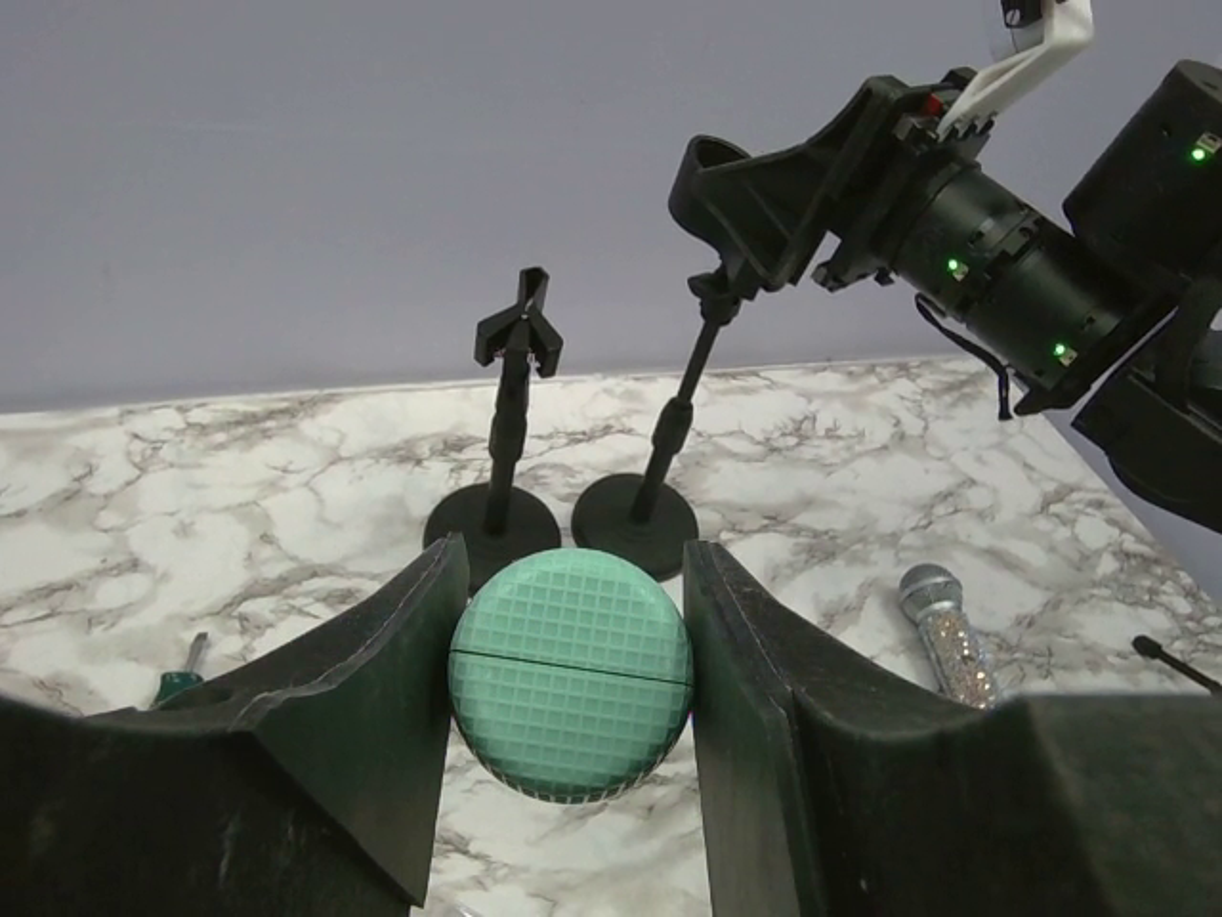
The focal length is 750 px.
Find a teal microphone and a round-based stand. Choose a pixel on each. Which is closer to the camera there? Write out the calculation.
Teal microphone: pixel (569, 650), depth ≈ 10.9 cm
Round-based stand: pixel (604, 526), depth ≈ 62.2 cm
Compare the depths: 10.9 < 62.2
Closer to the camera: teal microphone
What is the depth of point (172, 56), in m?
0.47
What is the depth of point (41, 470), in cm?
56.9
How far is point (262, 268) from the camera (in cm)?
58.9
